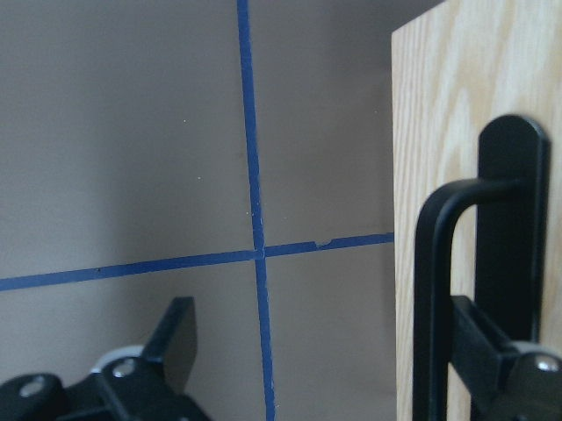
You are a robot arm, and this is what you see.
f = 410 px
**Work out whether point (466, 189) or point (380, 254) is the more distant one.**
point (380, 254)

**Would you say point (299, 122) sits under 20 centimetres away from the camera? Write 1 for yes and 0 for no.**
0

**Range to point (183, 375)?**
12.8 centimetres

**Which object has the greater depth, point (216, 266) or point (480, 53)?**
point (216, 266)

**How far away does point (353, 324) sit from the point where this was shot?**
41.1 centimetres

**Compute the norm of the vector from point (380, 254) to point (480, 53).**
25.3 centimetres

